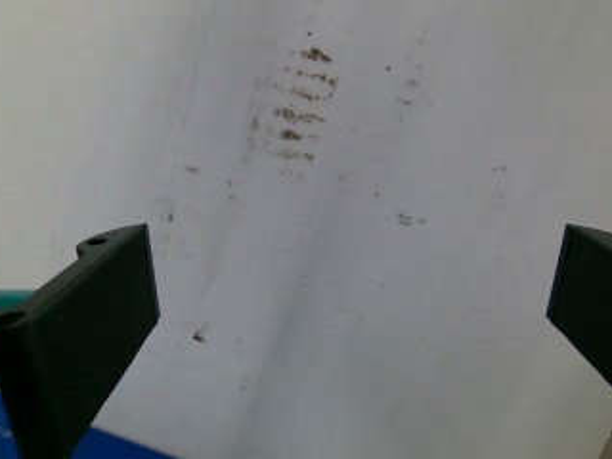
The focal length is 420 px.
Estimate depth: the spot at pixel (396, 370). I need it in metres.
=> 0.252 m.
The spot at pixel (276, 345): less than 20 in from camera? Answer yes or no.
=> Yes.
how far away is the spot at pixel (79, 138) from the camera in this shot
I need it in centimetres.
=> 24.6 cm.
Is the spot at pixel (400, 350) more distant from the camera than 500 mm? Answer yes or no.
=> No.
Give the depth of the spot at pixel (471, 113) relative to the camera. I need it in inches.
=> 8.8 in.
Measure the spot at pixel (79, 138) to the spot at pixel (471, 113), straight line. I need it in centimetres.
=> 22.5 cm.
